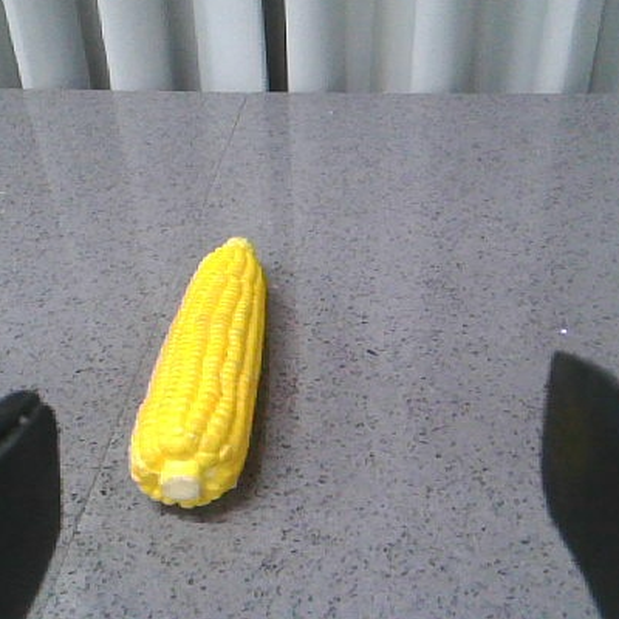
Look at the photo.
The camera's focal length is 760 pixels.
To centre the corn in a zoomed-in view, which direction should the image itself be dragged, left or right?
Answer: right
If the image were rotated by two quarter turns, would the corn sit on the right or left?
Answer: right
